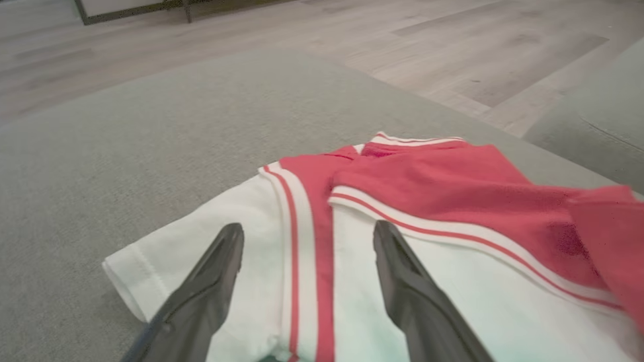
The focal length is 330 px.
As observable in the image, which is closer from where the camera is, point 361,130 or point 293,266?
point 293,266

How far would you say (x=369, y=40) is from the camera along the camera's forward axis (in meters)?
1.603

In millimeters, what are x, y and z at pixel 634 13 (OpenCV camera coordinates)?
(2016, -1083, 2186)

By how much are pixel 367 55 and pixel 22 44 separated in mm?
1698

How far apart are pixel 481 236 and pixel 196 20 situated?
2.014 m

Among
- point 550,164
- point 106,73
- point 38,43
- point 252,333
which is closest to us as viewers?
point 252,333

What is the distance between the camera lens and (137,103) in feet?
1.153

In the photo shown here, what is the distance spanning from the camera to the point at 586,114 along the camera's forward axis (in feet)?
1.456

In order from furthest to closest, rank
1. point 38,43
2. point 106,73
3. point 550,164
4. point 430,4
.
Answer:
point 430,4 → point 38,43 → point 106,73 → point 550,164

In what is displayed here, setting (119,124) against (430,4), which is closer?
(119,124)

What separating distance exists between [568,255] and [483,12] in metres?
2.252

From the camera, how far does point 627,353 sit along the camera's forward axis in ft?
0.418

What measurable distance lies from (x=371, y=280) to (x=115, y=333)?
13.8 cm

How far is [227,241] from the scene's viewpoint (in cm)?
9.7

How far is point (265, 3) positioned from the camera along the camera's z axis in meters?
2.052

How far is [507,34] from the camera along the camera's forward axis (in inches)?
67.67

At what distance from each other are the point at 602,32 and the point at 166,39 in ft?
7.435

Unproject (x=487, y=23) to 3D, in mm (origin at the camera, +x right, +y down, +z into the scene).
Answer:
(888, -846, 1851)

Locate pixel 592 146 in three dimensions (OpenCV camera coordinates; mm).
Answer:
(337, -43, 422)

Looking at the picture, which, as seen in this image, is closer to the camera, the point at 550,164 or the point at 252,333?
the point at 252,333

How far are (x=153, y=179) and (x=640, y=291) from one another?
0.288 metres

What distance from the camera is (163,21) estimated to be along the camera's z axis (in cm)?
179.1

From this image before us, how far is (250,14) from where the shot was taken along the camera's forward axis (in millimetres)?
1885
